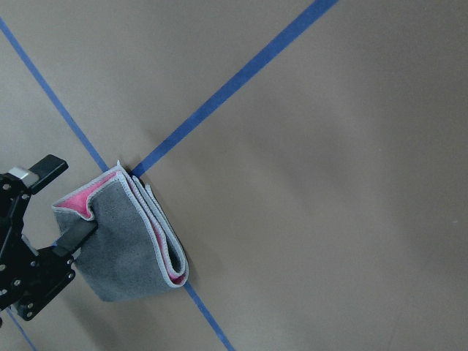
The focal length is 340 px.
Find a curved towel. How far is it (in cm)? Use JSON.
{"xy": [132, 259], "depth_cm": 34.3}
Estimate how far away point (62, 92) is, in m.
0.341
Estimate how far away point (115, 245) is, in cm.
34.7
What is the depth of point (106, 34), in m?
0.295
